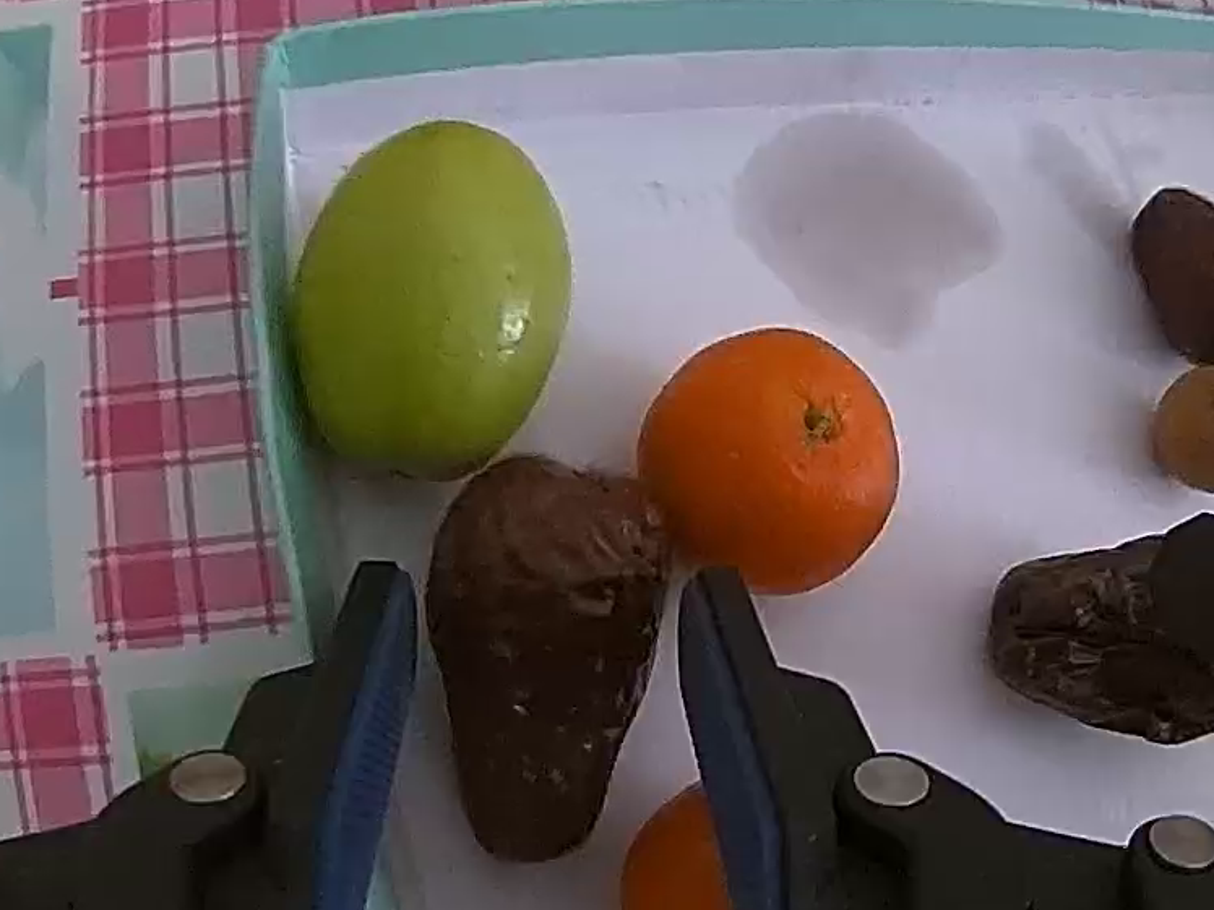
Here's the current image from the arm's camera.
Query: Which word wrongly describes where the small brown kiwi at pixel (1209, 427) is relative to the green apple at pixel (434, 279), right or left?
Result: Left
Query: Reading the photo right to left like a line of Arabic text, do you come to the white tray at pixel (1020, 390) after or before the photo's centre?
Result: Before
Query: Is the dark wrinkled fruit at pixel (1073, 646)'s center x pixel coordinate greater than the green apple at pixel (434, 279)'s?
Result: Yes
